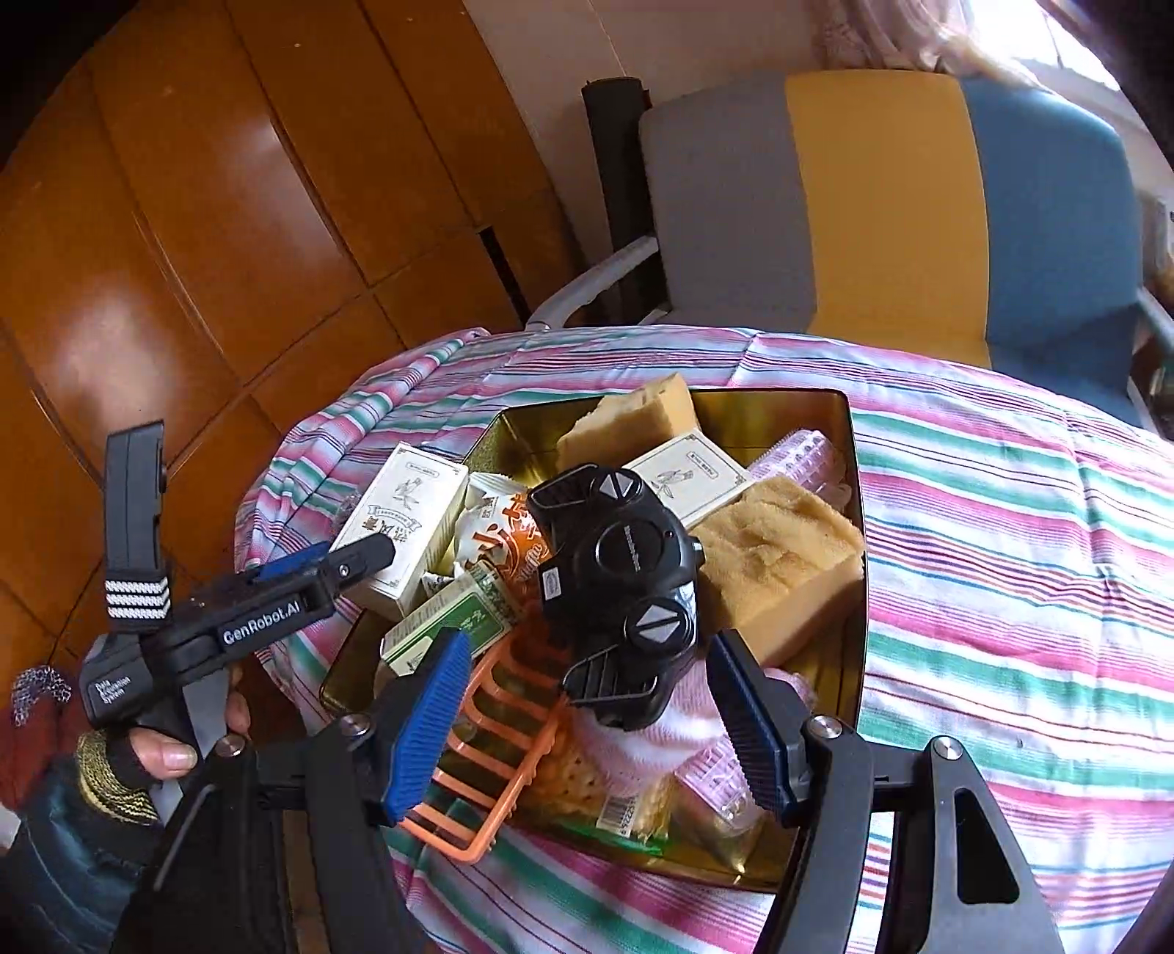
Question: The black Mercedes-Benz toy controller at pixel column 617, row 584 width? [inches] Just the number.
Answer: 2.1

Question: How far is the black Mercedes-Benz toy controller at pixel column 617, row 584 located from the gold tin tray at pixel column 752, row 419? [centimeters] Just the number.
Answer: 19.1

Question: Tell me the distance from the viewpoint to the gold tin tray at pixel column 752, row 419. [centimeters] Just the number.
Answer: 28.4

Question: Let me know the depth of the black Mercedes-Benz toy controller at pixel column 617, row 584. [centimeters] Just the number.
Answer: 14.7

